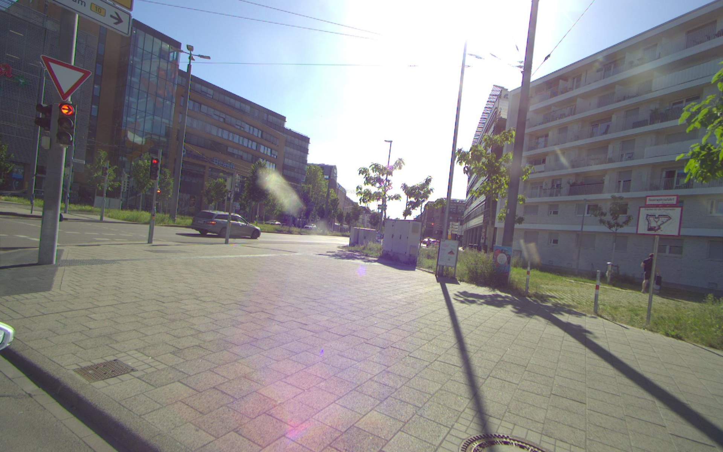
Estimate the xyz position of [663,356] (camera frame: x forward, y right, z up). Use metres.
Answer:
(5.43, 4.39, -1.69)

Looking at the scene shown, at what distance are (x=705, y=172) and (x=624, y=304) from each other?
406cm

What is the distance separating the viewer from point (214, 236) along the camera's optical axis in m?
23.0

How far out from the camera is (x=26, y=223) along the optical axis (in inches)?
617

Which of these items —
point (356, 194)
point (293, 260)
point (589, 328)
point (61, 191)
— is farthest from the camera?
point (61, 191)

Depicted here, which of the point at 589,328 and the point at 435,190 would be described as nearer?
the point at 589,328

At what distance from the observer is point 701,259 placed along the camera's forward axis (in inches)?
1114

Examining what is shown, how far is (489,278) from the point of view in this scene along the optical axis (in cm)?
1159

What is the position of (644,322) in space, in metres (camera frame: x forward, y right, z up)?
(8.18, 6.19, -1.83)

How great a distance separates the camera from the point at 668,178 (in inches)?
1340

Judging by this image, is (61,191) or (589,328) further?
(61,191)

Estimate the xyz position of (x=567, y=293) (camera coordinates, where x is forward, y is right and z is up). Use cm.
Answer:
(1199, 659, -180)

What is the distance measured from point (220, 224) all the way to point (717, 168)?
70.8ft

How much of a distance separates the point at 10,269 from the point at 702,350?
12123 millimetres

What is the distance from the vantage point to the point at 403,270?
13847 mm

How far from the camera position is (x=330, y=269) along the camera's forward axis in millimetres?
11707

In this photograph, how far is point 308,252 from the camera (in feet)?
57.7

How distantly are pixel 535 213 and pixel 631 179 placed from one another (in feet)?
36.9

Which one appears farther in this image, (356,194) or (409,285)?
(356,194)

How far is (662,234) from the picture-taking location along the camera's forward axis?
25.2 feet

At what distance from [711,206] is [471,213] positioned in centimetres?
4516

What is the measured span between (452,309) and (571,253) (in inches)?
1486

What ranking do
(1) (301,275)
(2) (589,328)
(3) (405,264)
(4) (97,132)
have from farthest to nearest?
(4) (97,132) → (3) (405,264) → (1) (301,275) → (2) (589,328)
